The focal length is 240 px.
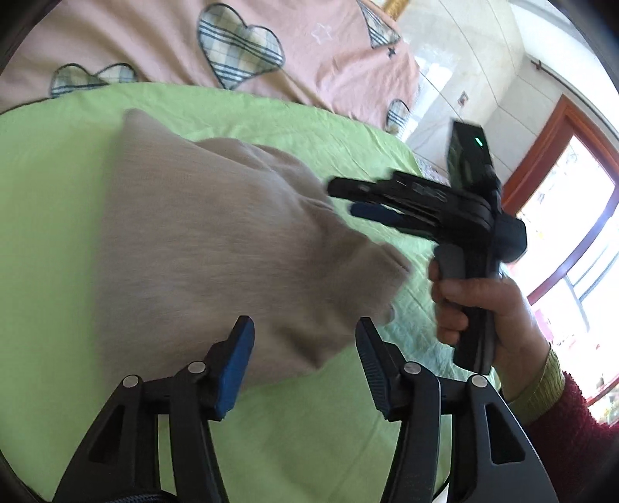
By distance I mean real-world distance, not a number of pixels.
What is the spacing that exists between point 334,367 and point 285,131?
1.333ft

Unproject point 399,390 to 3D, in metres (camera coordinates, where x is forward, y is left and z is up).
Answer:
(0.067, -0.032, -0.044)

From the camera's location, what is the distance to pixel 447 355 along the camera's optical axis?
0.22m

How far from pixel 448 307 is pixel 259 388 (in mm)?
152

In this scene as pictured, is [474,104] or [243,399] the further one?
[474,104]

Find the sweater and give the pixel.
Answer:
(217, 248)

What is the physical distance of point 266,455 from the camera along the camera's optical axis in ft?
0.40

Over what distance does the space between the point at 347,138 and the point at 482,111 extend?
1.42 metres

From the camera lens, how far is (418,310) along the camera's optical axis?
0.826 feet

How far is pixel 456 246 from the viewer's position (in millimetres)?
148

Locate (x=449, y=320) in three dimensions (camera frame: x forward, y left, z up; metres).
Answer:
(0.149, -0.108, -0.046)

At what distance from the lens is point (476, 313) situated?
0.14 m

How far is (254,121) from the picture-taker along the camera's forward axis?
1.257ft

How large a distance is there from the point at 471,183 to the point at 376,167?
1.321 feet

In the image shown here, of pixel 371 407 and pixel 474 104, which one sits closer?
pixel 371 407

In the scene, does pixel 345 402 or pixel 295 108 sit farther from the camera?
pixel 295 108

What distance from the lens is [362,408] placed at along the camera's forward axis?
0.16 meters

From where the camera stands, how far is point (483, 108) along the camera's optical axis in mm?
1033
